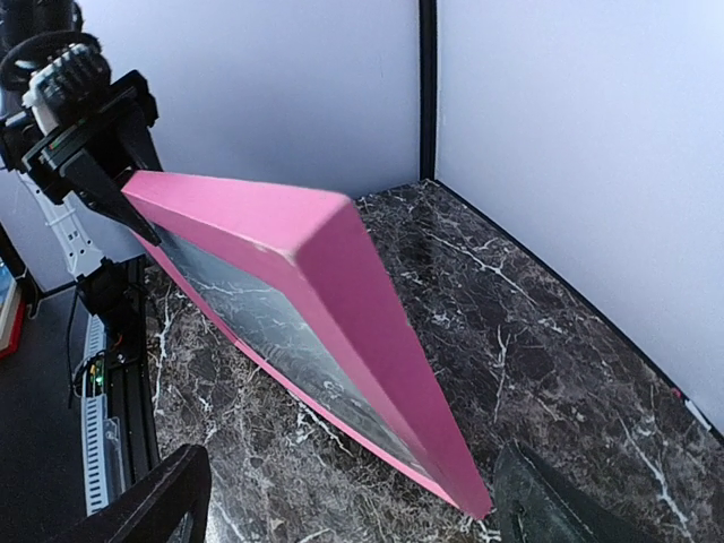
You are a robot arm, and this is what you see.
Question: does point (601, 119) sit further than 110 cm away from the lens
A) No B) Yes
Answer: A)

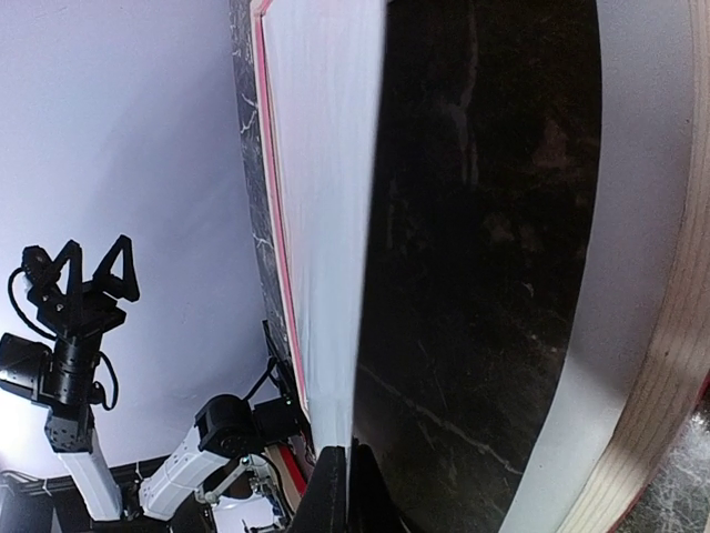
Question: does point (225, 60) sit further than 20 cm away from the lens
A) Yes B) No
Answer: A)

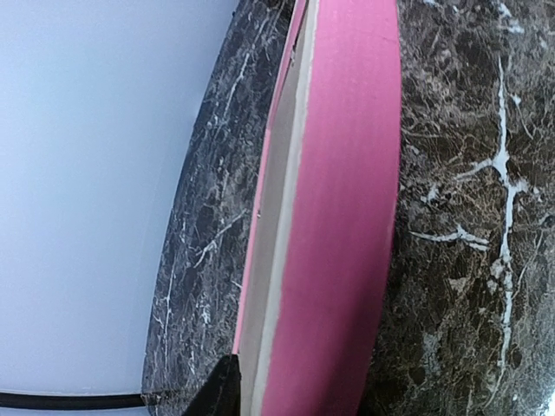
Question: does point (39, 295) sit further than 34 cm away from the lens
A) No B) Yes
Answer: B)

